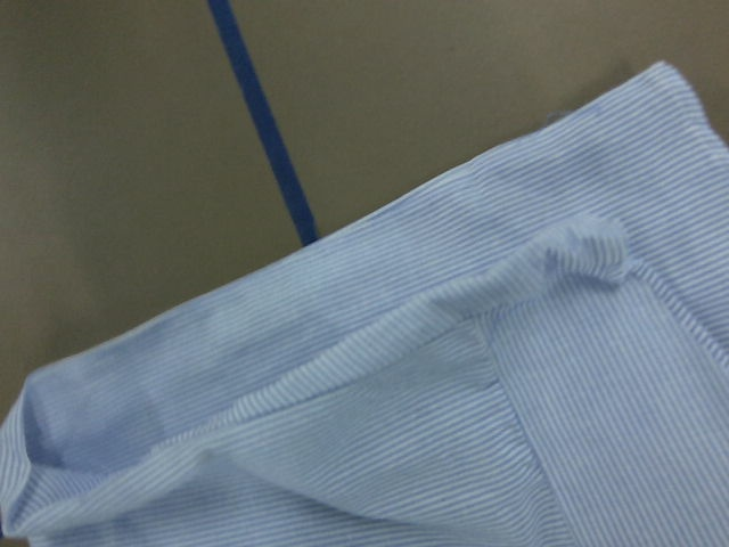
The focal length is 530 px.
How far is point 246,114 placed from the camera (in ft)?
0.79

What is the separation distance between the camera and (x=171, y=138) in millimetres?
250

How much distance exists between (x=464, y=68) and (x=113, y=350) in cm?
20.5

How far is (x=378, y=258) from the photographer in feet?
0.74

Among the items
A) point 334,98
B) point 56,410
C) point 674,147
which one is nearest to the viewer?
point 674,147

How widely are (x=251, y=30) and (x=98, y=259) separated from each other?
0.432 ft

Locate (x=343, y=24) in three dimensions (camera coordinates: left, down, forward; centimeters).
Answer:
(1.0, -10.9, 23.3)

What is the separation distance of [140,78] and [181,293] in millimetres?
106

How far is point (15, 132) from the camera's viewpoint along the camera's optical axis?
0.27 metres

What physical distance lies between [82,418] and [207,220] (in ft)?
0.37

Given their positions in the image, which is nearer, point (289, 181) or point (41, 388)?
point (289, 181)

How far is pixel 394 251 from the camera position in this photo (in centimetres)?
22.4

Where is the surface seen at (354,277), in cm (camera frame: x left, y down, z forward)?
(0.5, 0.2, 22.6)

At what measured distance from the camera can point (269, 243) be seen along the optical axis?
238mm

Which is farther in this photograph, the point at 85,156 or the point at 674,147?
the point at 85,156

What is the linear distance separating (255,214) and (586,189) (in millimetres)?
141

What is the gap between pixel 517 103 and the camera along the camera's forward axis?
0.22 metres

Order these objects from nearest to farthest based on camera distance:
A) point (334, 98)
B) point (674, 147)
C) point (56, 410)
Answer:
point (674, 147) < point (334, 98) < point (56, 410)

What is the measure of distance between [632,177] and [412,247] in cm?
9.0

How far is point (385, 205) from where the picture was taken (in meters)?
0.23

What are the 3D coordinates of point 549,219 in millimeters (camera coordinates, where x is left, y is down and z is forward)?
(-73, -21, 210)

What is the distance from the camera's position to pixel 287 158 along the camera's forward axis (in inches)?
9.34
